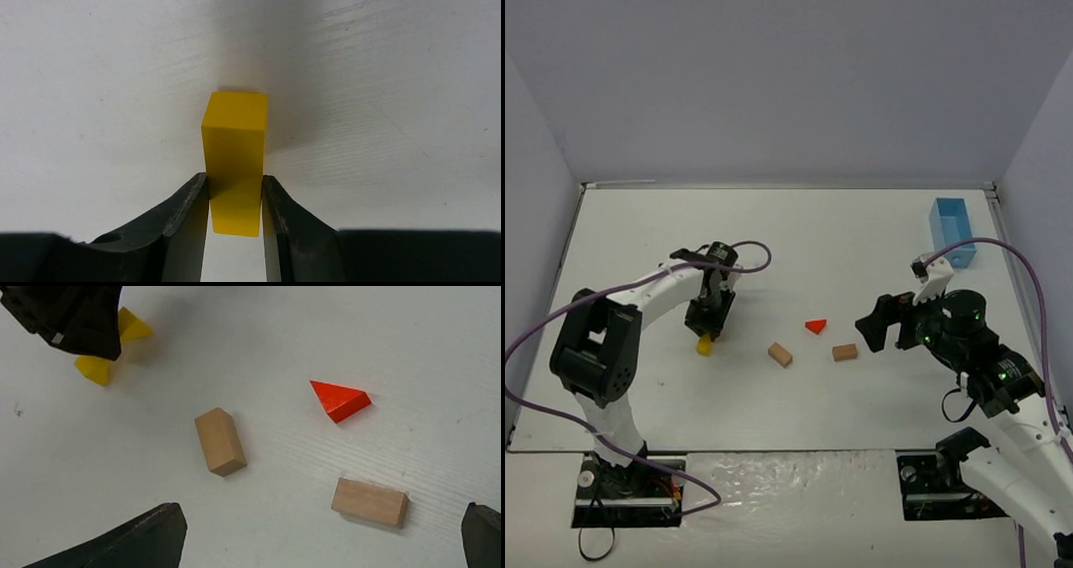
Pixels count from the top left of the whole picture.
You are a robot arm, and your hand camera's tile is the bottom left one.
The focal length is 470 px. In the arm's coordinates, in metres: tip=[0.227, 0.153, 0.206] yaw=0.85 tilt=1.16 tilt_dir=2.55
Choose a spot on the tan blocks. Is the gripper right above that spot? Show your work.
Tan blocks: pixel (220, 441)
Spot straight below the gripper: (403, 555)
Error right in the picture ~ -0.141 m
Error up in the picture ~ 0.091 m
Picture right, in the arm's axes = (cos(yaw), sin(yaw)) = (cos(0.85), sin(0.85)) = (0.660, 0.751)
Picture up, in the arm's axes = (-sin(yaw), cos(yaw)) = (-0.751, 0.660)
Move = error right * picture right + error up * picture up = -0.141 * (0.660, 0.751) + 0.091 * (-0.751, 0.660) = (-0.161, -0.046) m
Target = tip + move = (0.227, 0.153) + (-0.161, -0.046) = (0.066, 0.107) m
Distance to move = sqrt((-0.161)**2 + (-0.046)**2) = 0.167 m
Lined up (within 0.02 m)? 0.167 >= 0.02, so no
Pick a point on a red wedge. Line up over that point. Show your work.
Red wedge: pixel (340, 401)
Spot straight below the gripper: (403, 555)
Error right in the picture ~ -0.039 m
Error up in the picture ~ 0.115 m
Picture right, in the arm's axes = (cos(yaw), sin(yaw)) = (cos(0.85), sin(0.85)) = (0.660, 0.751)
Picture up, in the arm's axes = (-sin(yaw), cos(yaw)) = (-0.751, 0.660)
Move = error right * picture right + error up * picture up = -0.039 * (0.660, 0.751) + 0.115 * (-0.751, 0.660) = (-0.112, 0.047) m
Target = tip + move = (0.227, 0.153) + (-0.112, 0.047) = (0.115, 0.200) m
Distance to move = sqrt((-0.112)**2 + 0.047**2) = 0.121 m
Lined up already (within 0.02 m)? 0.121 >= 0.02, so no
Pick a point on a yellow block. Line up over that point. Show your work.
Yellow block: pixel (94, 371)
Spot straight below the gripper: (403, 555)
Error right in the picture ~ -0.284 m
Error up in the picture ~ 0.175 m
Picture right, in the arm's axes = (cos(yaw), sin(yaw)) = (cos(0.85), sin(0.85)) = (0.660, 0.751)
Picture up, in the arm's axes = (-sin(yaw), cos(yaw)) = (-0.751, 0.660)
Move = error right * picture right + error up * picture up = -0.284 * (0.660, 0.751) + 0.175 * (-0.751, 0.660) = (-0.319, -0.098) m
Target = tip + move = (0.227, 0.153) + (-0.319, -0.098) = (-0.092, 0.055) m
Distance to move = sqrt((-0.319)**2 + (-0.098)**2) = 0.334 m
Lined up already (within 0.02 m)? 0.334 >= 0.02, so no
